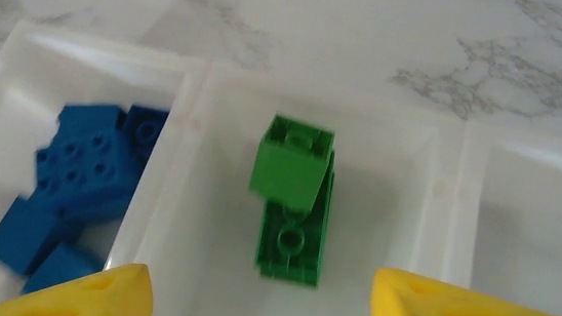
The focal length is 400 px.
* **camera range to the green lego at pixel <294, 151>:** 180 millimeters.
* **the green lego at pixel <294, 151> width (real):** 31 millimeters.
